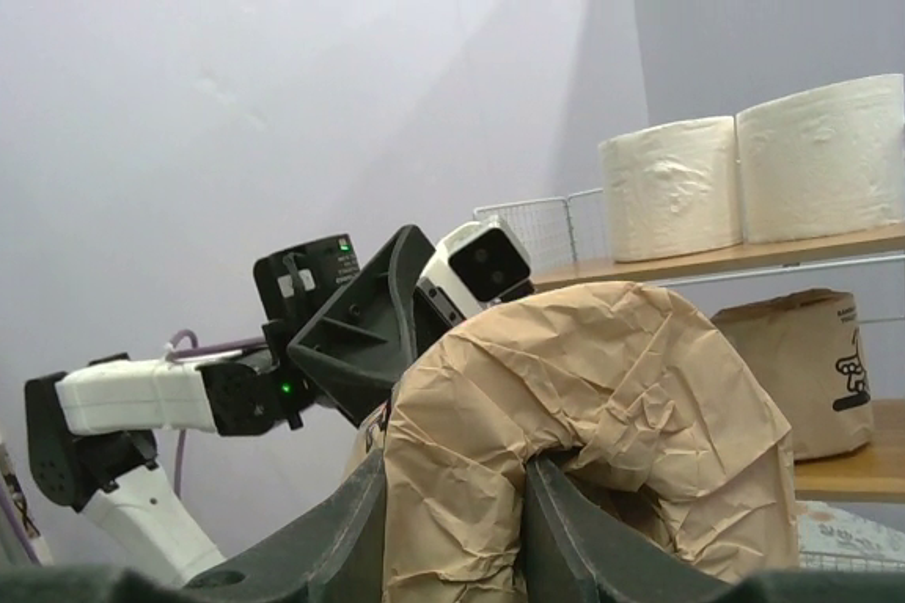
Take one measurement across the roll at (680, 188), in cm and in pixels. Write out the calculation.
Actual size ≈ 10.3 cm
Edges: (605, 196), (737, 182)
Size in the image = √((737 - 605)² + (196 - 182)²) = 133 px
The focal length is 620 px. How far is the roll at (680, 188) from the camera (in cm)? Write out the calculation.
Distance = focal length × actual size / size in the image = 620 × 10.3 / 133 = 48.0 cm
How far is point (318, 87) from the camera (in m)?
0.851
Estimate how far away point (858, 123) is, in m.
0.412
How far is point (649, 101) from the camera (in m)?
0.992
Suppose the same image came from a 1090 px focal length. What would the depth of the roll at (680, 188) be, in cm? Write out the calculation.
Distance = focal length × actual size / size in the image = 1090 × 10.3 / 133 = 84.4 cm
